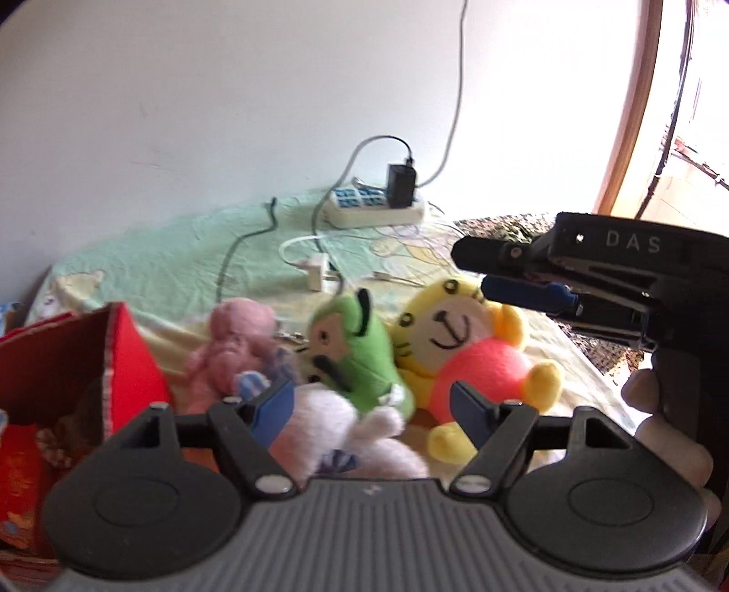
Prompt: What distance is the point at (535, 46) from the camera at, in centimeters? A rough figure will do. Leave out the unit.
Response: 56

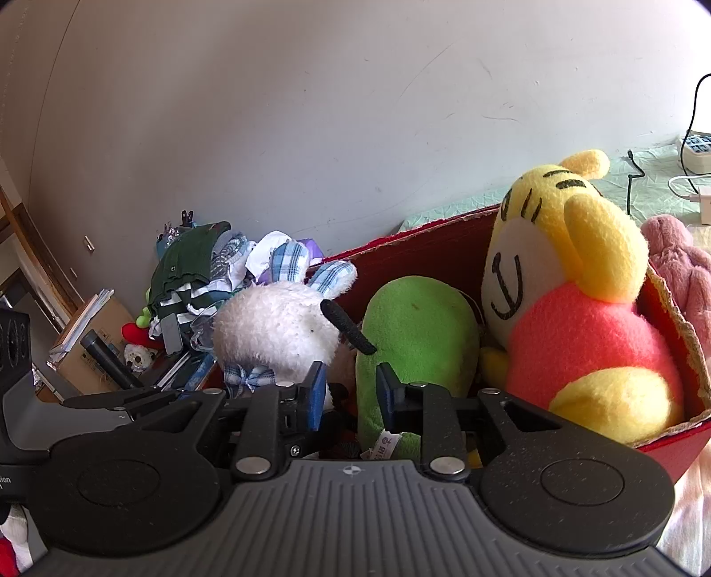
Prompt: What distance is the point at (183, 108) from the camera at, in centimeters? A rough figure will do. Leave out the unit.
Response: 66

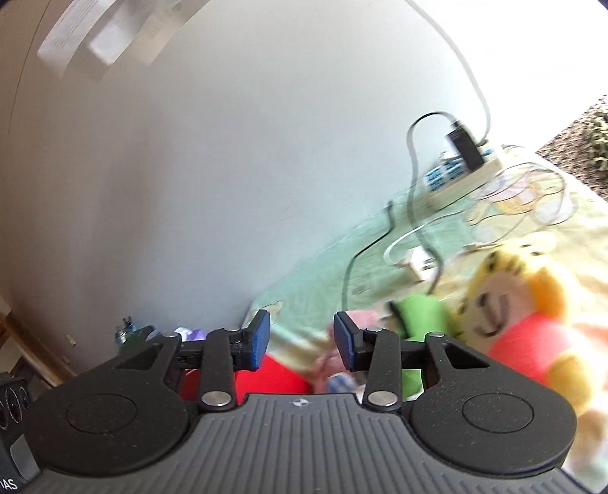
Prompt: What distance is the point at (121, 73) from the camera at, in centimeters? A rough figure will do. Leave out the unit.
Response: 50

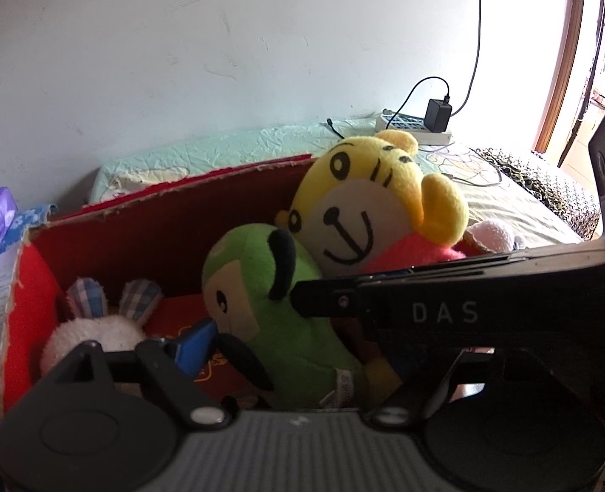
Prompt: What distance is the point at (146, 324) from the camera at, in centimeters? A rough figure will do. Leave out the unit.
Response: 21

